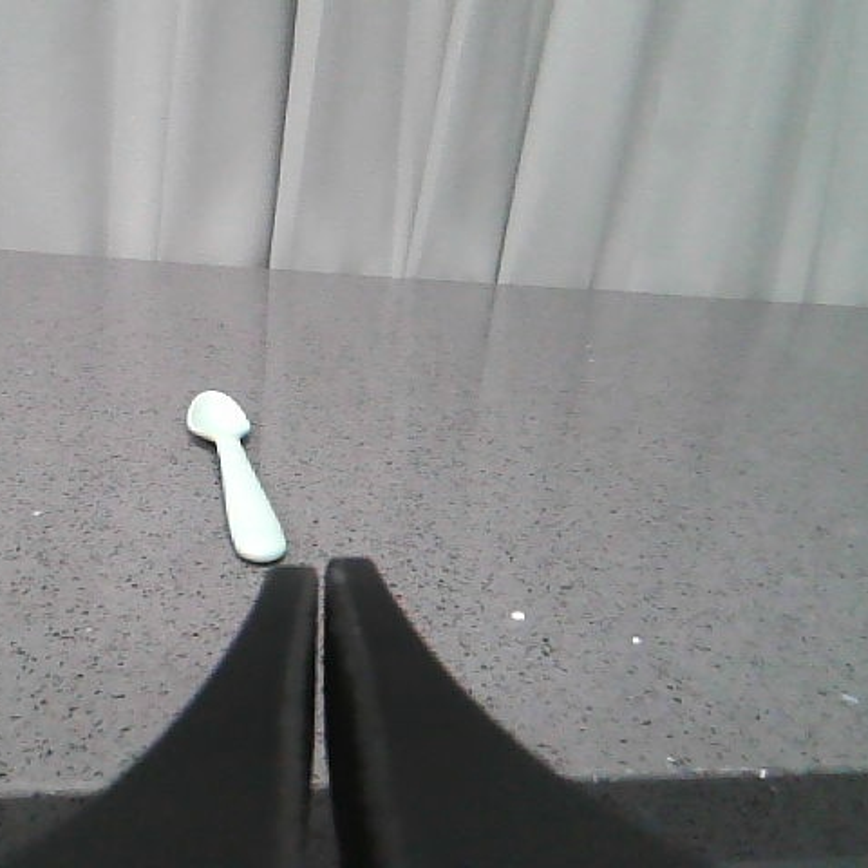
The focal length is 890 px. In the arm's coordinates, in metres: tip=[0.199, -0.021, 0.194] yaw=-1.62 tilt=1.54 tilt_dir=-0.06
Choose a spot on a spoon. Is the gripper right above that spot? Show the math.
Spoon: at (216, 416)
Where the gripper would land: below the picture
Gap right in the picture ≈ -0.030 m
Gap up in the picture ≈ 0.326 m
Picture right, in the arm's axes = (cos(yaw), sin(yaw)) = (cos(-1.62), sin(-1.62)) = (-0.049, -0.999)
Picture up, in the arm's axes = (-sin(yaw), cos(yaw)) = (0.999, -0.049)
Move = gap right × picture right + gap up × picture up = -0.030 × (-0.049, -0.999) + 0.326 × (0.999, -0.049) = (0.327, 0.014) m
Target = tip + move = (0.199, -0.021) + (0.327, 0.014) = (0.526, -0.007) m
Distance to move = √(0.327² + 0.014²) = 0.327 m
Lined up (within 0.02 m)? 0.327 ≥ 0.02, so no
